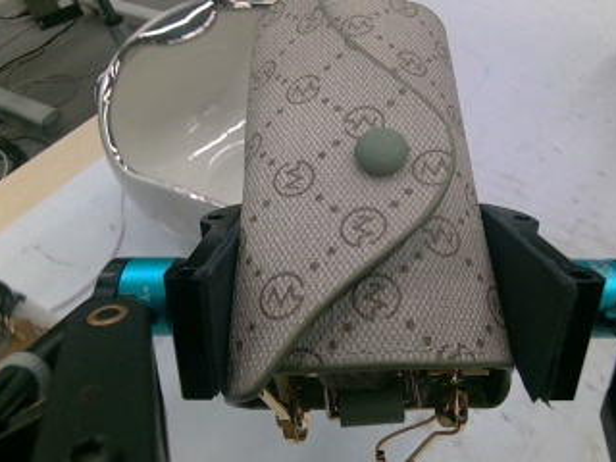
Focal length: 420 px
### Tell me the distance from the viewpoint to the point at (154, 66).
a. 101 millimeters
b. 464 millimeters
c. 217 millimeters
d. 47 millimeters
c

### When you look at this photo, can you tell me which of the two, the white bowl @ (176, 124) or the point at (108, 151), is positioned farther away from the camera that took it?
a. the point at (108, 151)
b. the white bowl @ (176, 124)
b

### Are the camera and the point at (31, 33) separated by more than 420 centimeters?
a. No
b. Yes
a

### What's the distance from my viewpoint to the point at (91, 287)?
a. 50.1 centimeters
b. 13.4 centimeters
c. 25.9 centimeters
c

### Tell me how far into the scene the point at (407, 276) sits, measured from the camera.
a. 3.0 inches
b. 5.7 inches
a

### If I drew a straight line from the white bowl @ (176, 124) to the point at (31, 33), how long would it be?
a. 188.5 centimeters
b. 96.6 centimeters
a

